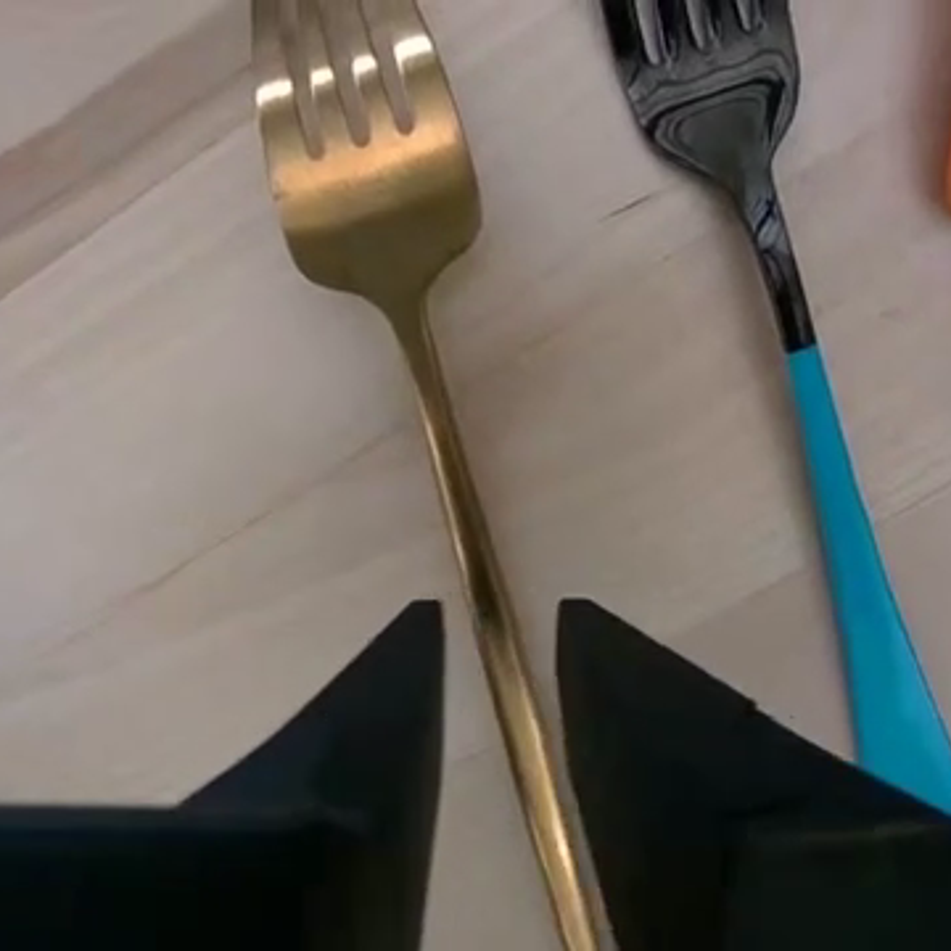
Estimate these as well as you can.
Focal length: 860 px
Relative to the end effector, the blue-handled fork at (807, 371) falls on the right.
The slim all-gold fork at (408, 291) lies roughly 46 mm from the fingertips.
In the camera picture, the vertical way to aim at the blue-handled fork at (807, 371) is up.
